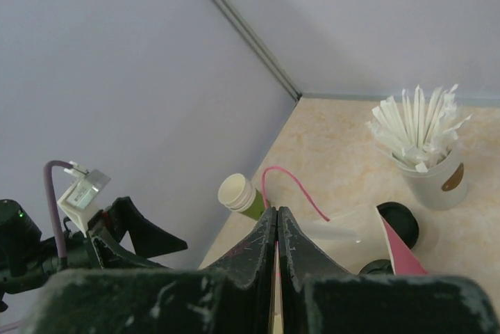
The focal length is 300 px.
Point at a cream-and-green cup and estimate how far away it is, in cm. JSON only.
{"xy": [239, 196], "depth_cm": 73.9}
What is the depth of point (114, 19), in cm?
68.5
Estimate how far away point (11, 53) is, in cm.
58.4
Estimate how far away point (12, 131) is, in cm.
60.8
